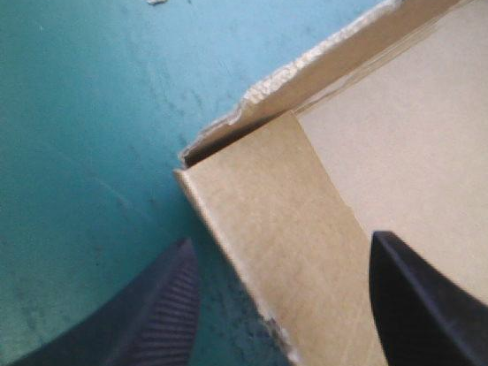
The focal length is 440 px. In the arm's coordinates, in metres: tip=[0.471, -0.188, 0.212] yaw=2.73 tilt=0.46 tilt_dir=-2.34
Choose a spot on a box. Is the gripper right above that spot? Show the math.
Box: at (417, 125)
Going straight down, the gripper lands at: (243, 224)
Error right in the picture ≈ 0.107 m
Error up in the picture ≈ 0.055 m
Picture right, in the arm's axes = (cos(yaw), sin(yaw)) = (cos(2.73), sin(2.73)) = (-0.916, 0.400)
Picture up, in the arm's axes = (-sin(yaw), cos(yaw)) = (-0.400, -0.916)
Move = error right × picture right + error up × picture up = 0.107 × (-0.916, 0.400) + 0.055 × (-0.400, -0.916) = (-0.120, -0.008) m
Goal = tip + move = (0.471, -0.188) + (-0.120, -0.008) = (0.351, -0.196) m
Distance to move = √((-0.120)² + (-0.008)²) = 0.120 m
Lined up (within 0.02 m)? 0.120 ≥ 0.02, so no
